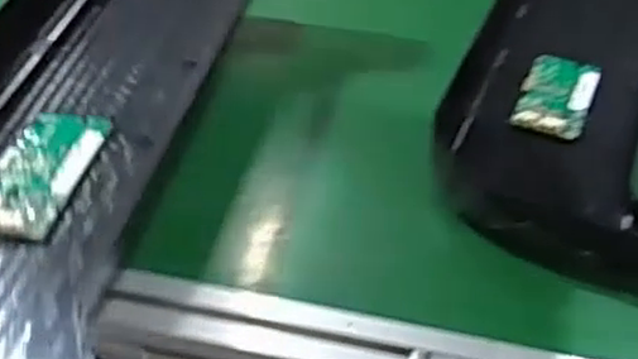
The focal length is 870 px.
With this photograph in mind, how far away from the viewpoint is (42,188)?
1.612 feet

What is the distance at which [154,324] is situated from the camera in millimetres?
502

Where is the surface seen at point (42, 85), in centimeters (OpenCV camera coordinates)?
(-17.8, -6.1, 57.1)

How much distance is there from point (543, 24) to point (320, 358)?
1.274 ft

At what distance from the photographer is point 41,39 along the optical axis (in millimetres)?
597

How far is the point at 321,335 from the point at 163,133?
0.495 ft

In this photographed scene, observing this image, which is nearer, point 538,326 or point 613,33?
point 538,326

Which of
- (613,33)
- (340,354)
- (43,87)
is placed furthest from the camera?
(613,33)

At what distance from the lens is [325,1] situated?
2.422ft

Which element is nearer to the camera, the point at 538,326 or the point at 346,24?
the point at 538,326

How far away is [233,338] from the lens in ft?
1.662

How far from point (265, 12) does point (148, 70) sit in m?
0.175

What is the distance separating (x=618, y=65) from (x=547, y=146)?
126mm

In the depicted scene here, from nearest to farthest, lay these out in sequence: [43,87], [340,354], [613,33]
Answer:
[340,354]
[43,87]
[613,33]

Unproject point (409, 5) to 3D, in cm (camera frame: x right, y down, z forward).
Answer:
(7.9, -15.1, 75.1)

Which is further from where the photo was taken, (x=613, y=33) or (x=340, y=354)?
(x=613, y=33)

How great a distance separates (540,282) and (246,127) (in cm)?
24.4

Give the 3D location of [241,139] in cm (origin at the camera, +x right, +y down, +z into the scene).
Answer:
(-5.6, -2.9, 64.3)

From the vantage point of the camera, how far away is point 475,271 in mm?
552

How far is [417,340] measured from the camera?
0.507 meters

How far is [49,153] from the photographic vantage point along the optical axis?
512 mm

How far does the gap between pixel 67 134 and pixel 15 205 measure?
62 mm

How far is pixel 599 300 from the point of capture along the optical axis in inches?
20.43
